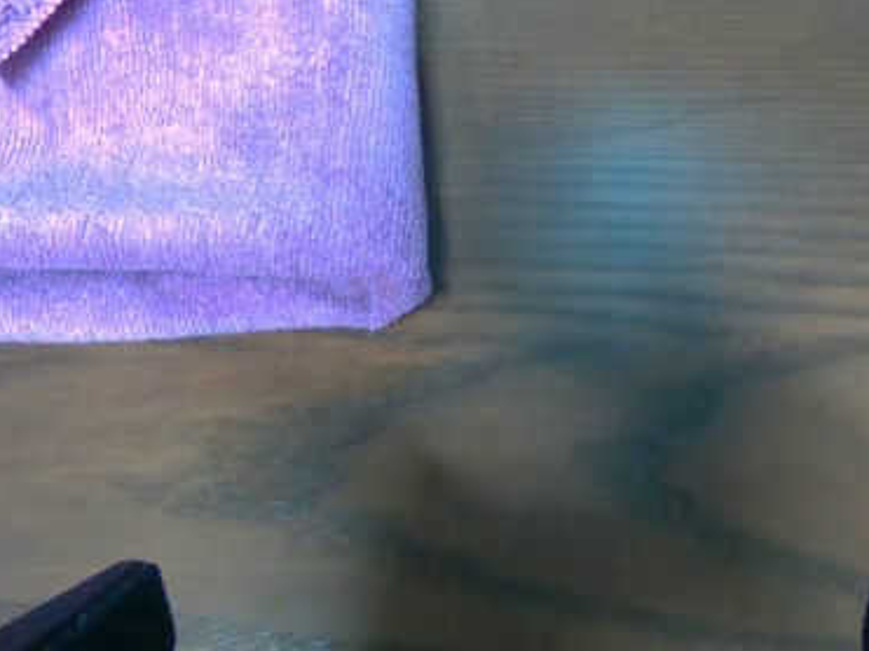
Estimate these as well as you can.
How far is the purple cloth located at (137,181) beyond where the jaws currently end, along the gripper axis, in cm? ~12.2 centimeters
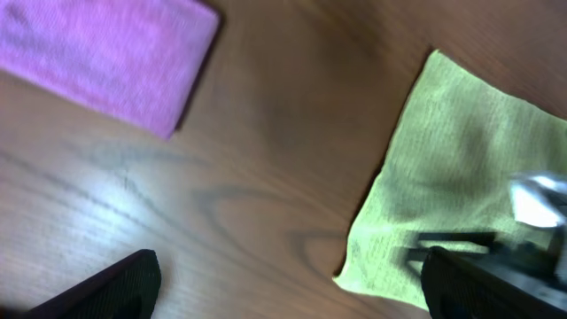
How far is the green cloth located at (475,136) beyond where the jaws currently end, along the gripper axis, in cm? ~26.9 centimeters
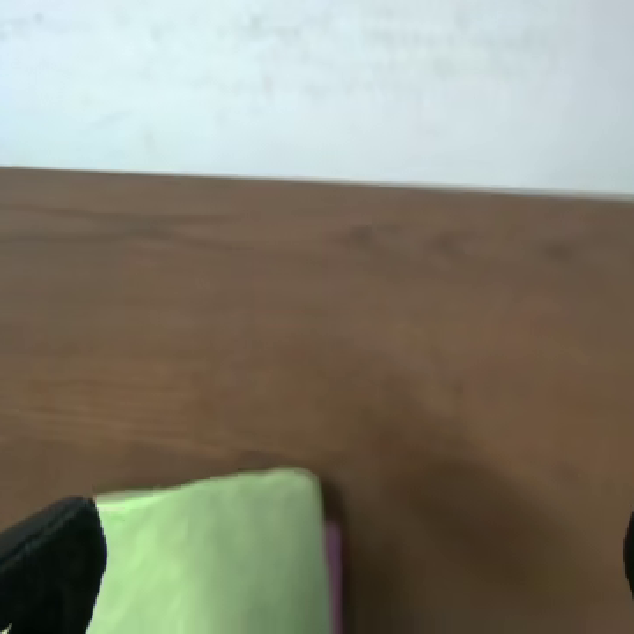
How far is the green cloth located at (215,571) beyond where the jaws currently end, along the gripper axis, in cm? ~11.3 centimeters
